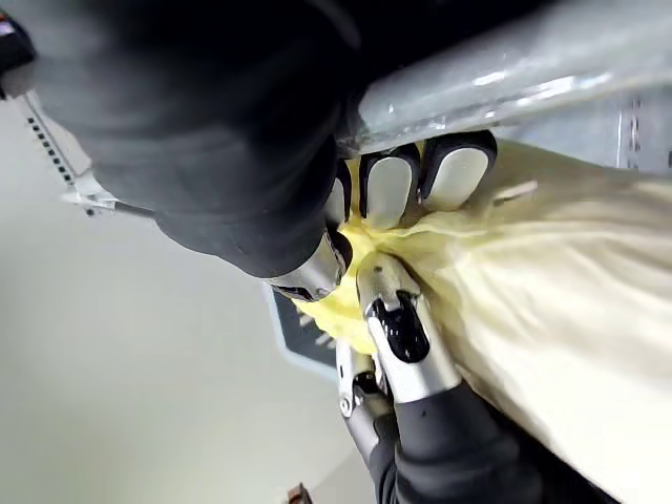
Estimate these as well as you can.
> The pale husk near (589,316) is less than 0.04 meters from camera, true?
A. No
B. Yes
A. No
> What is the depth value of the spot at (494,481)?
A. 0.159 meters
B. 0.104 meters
B. 0.104 meters
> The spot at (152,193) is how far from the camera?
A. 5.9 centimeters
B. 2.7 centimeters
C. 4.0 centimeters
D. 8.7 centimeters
A. 5.9 centimeters
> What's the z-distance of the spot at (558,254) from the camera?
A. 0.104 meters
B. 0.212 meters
A. 0.104 meters
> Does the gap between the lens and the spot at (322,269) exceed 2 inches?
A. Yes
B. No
A. Yes
